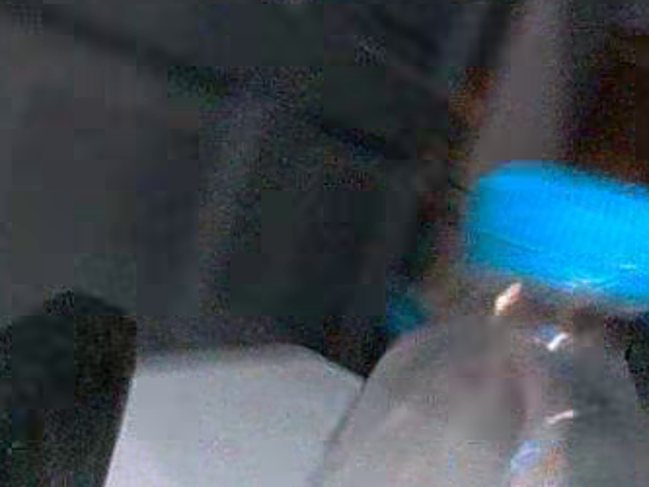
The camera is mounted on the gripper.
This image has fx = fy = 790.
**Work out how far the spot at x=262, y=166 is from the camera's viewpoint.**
0.658 metres

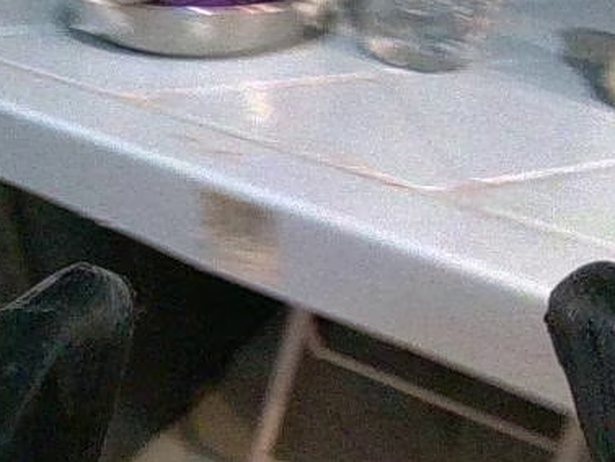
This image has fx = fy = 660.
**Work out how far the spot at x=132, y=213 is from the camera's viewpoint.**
0.263 metres

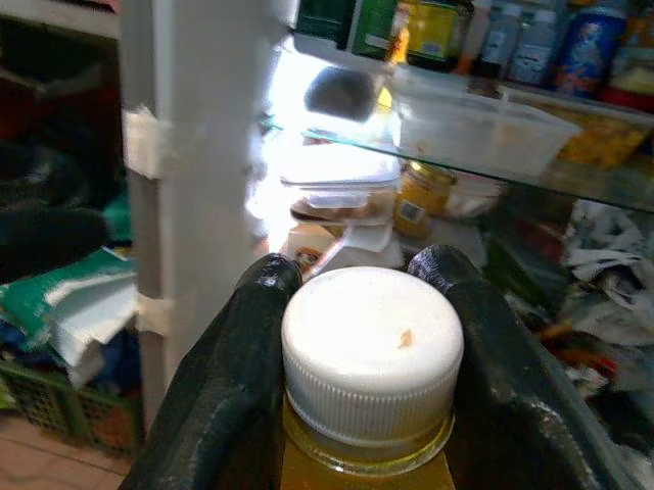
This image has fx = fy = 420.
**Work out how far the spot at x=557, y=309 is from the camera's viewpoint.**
0.478 metres

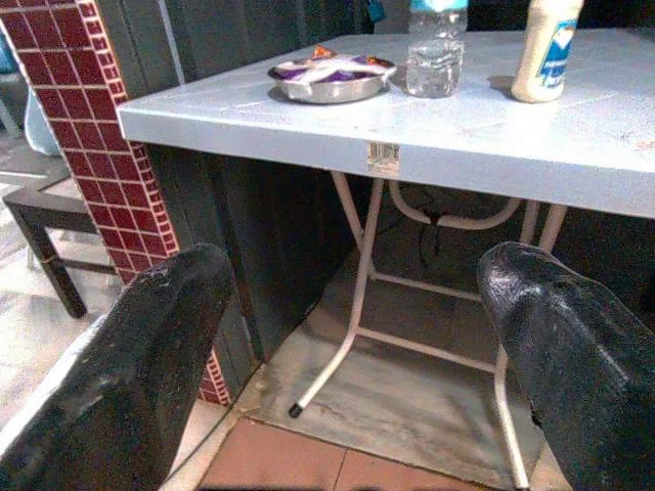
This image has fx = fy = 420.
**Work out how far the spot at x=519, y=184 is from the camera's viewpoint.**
0.365 metres

